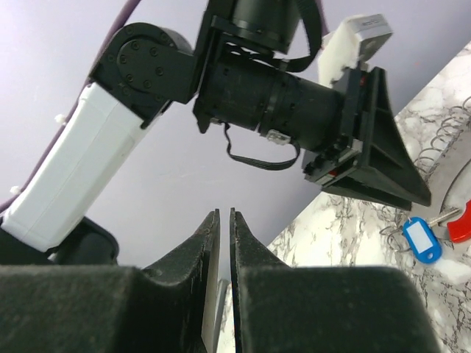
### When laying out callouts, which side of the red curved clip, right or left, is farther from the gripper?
right

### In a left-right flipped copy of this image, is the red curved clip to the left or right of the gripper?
left

